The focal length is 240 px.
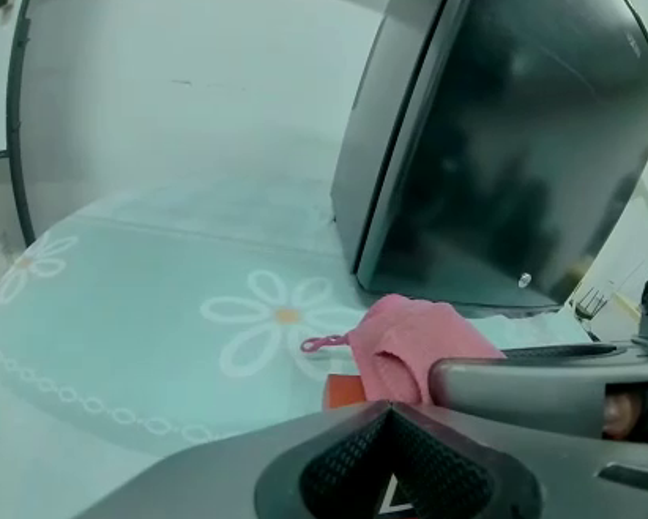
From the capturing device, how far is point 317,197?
0.58 metres

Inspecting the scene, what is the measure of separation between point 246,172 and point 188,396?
72.0cm

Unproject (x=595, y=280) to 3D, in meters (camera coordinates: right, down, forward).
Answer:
(2.106, 0.115, 1.099)

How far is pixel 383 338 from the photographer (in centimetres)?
11.3

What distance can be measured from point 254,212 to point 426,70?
359 millimetres

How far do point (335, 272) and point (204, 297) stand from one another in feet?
0.52

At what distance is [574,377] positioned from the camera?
1.57 inches

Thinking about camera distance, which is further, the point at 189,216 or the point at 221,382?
the point at 189,216

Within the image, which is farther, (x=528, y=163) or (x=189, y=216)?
(x=189, y=216)

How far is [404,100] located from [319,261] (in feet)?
0.72

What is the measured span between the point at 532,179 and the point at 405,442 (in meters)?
0.25

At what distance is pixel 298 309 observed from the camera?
244 millimetres

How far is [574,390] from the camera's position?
0.127ft

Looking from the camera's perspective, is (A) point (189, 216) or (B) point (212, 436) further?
(A) point (189, 216)

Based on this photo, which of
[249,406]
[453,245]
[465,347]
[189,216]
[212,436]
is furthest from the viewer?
[189,216]

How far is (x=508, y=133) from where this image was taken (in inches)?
6.04

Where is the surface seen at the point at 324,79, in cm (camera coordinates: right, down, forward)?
(-2.7, -53.3, 63.8)

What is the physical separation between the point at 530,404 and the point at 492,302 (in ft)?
0.82

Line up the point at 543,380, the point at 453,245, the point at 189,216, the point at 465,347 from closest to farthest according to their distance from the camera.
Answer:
the point at 543,380
the point at 465,347
the point at 453,245
the point at 189,216

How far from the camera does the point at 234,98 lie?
0.65 meters

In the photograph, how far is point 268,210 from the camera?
1.502ft

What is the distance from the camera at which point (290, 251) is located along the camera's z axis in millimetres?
343

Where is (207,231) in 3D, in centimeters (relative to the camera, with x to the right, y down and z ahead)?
(-17.3, -4.3, 35.4)
